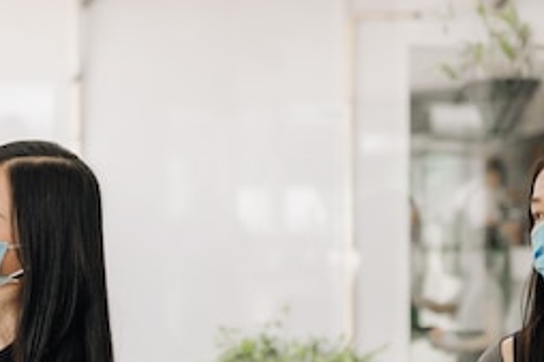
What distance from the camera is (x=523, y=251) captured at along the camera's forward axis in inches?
139

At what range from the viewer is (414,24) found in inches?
140

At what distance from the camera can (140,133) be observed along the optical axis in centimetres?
351

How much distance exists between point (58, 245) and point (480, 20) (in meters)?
1.77

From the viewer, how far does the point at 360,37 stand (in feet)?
11.6

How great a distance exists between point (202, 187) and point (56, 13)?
25.0 inches

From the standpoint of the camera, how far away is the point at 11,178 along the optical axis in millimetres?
2244

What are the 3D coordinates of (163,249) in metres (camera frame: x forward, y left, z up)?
(3.51, 0.30, -0.19)

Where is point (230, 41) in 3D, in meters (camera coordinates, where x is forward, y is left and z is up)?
(3.53, 0.12, 0.39)

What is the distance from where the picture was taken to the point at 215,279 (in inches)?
139

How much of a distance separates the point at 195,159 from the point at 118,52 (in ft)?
1.21

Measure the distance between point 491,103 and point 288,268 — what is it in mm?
731

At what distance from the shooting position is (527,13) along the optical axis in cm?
359

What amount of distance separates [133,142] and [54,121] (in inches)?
9.0

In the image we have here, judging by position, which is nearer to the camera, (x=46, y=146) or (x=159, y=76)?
(x=46, y=146)

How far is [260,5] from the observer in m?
3.53

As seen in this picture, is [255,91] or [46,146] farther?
[255,91]

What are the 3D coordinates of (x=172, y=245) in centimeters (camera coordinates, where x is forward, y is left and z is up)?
(352, 28, -18)

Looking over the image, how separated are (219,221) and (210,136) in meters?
0.24

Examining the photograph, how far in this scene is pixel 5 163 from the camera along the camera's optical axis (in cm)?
227
